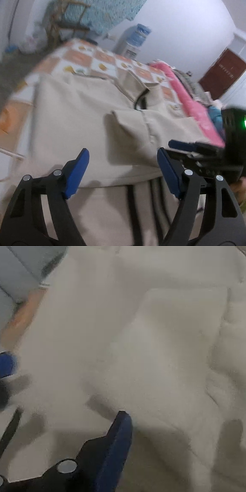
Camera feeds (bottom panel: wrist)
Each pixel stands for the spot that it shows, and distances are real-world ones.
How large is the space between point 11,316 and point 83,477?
1.53 m

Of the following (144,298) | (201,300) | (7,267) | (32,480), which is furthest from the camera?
(7,267)

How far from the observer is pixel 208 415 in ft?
0.52

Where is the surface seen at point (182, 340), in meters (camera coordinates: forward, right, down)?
(0.185, 0.042, -0.020)

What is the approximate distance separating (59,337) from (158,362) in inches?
4.87

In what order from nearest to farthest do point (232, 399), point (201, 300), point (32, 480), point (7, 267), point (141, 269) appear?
1. point (32, 480)
2. point (232, 399)
3. point (201, 300)
4. point (141, 269)
5. point (7, 267)

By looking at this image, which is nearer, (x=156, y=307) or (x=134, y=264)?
(x=156, y=307)

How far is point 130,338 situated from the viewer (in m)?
0.20

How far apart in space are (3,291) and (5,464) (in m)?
1.31

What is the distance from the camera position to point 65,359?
0.25 meters

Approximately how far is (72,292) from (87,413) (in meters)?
0.14

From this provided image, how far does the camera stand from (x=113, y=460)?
9.9cm

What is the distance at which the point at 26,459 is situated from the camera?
0.23 m

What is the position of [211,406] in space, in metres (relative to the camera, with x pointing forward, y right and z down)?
(0.161, 0.056, 0.025)

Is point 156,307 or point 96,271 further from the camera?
point 96,271

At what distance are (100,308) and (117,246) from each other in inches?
3.62

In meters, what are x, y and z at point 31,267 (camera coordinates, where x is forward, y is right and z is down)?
(1.373, -0.554, -0.557)

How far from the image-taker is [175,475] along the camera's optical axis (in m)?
0.16

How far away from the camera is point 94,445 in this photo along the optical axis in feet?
0.34

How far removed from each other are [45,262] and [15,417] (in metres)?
1.38

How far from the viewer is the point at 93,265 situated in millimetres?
285

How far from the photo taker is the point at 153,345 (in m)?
0.19
